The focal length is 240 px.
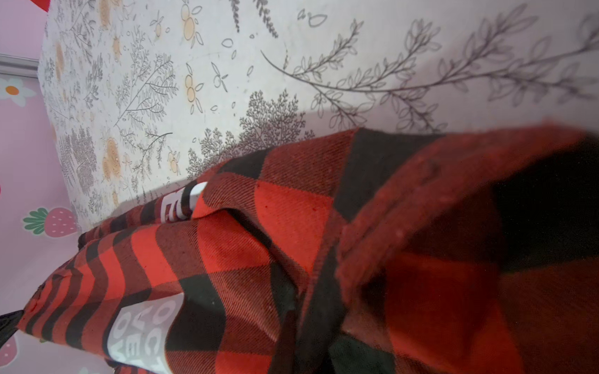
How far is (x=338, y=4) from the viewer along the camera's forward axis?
91 mm

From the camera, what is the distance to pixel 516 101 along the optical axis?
6.5cm

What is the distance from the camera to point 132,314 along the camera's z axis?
0.163 meters

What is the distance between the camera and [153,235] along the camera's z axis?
0.503 feet

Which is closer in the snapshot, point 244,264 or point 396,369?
point 396,369

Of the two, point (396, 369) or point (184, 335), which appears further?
point (184, 335)

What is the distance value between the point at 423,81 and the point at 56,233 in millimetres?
777

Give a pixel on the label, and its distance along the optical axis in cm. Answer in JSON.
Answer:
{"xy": [144, 335], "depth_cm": 14.4}

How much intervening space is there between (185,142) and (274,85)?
0.097 m

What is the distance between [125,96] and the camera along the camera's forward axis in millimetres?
236

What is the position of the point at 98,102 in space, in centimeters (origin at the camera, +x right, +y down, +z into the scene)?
(-24.2, -9.6, 29.0)

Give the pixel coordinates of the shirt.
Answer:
[333,276]

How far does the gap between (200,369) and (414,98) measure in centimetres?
14.9

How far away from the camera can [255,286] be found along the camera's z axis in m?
0.113

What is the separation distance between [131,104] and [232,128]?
15.3cm

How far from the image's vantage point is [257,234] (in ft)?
0.416

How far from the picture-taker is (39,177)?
0.533m

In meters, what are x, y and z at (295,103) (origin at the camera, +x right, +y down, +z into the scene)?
(-0.002, -0.036, 0.111)

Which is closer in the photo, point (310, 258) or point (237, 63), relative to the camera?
point (310, 258)
